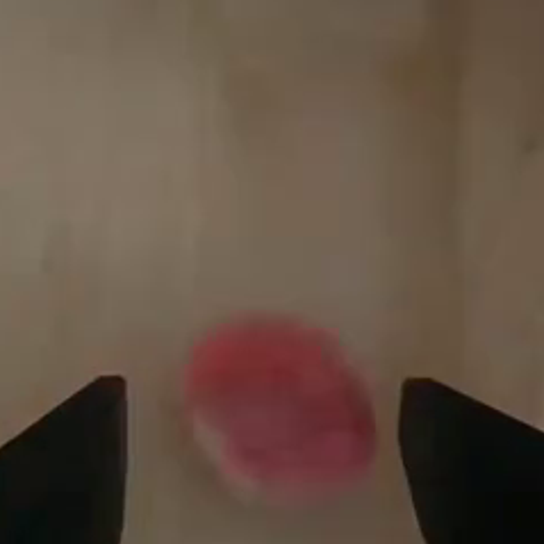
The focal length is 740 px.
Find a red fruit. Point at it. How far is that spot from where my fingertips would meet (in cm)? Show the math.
Where the fingertips would meet: at (266, 417), depth: about 11.0 cm
Red fruit: at (276, 399), depth: about 13.2 cm
Ahead = object depth - fingertip depth = 13.2 - 11.0 = 2.2 cm
Right of the fingertips: about 0.4 cm
Down from the fingertips: about 0.1 cm
Straight-line distance = sqrt(ahead^2 + right^2 + down^2) = sqrt(2.2^2 + 0.4^2 + 0.1^2) = 2.2 cm
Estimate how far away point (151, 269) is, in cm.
13.1
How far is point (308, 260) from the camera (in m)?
0.14
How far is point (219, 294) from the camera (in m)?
0.13
